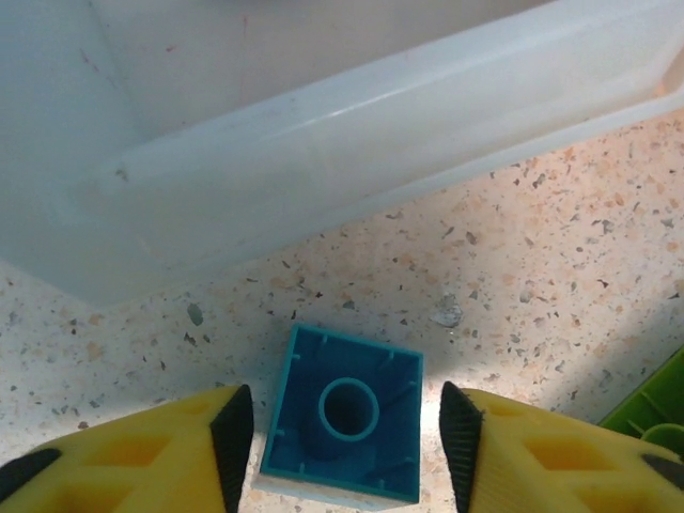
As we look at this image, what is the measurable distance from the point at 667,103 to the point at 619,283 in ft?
0.155

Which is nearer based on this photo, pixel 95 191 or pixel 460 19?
pixel 95 191

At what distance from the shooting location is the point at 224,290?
0.102 meters

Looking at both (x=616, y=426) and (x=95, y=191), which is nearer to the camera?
(x=95, y=191)

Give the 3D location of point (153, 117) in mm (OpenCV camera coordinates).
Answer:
(-43, -31, 93)

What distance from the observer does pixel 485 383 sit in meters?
0.112

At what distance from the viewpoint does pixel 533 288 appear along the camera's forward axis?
0.357 ft

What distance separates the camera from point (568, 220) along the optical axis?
0.350ft

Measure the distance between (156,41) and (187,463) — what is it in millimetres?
85

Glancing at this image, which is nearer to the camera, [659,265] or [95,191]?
[95,191]

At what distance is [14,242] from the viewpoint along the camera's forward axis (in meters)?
0.096

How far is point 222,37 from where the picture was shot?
9.1 cm

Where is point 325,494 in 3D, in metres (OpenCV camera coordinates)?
(-0.004, 0.058, 0.100)

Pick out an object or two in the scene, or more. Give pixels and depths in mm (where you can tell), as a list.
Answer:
- green brick [652, 412]: 112 mm
- blue brick [342, 428]

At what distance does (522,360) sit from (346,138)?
8.5 cm

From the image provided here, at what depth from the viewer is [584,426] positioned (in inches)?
2.74

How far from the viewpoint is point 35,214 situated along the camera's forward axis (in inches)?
3.74

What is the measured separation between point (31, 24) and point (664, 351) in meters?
0.177
